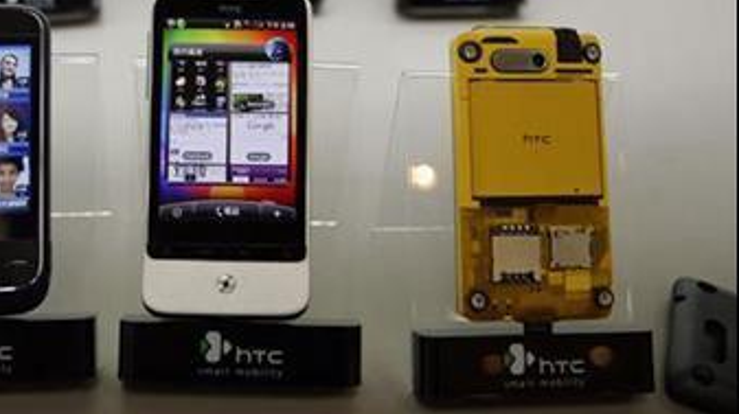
Question: Please determine how far apart the yellow smartphone @ (531, 176) and the white smartphone @ (226, 156) are. A rough figure will do. Tell me briefly.
Answer: Estimated: 11cm.

Question: Need depth of the yellow smartphone @ (531, 176) from the camera. A rough figure will do. Answer in a sentence.
Answer: That's 64cm.

Question: What is the distance between the camera and the white smartphone @ (226, 156)? A rough figure will do. Tell me briefly.
Answer: Approximately 64cm.

Question: How far into the scene is the surface at (566, 47), counting from the camera? A rough figure will do. Tell me briefly.
Answer: 65cm, roughly.

